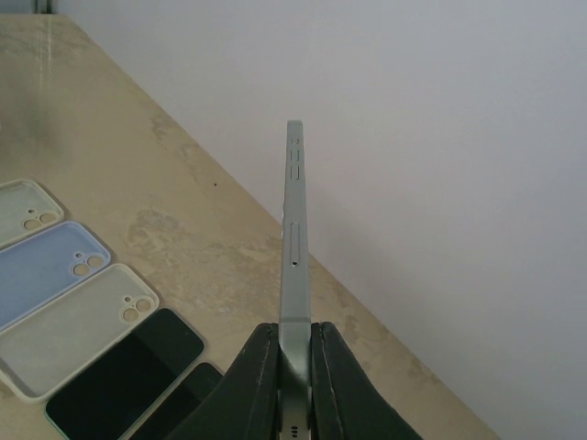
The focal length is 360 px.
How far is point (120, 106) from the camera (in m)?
0.596
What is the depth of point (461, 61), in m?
0.370
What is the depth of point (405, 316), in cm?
55.0
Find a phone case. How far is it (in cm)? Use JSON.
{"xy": [46, 348], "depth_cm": 34.2}
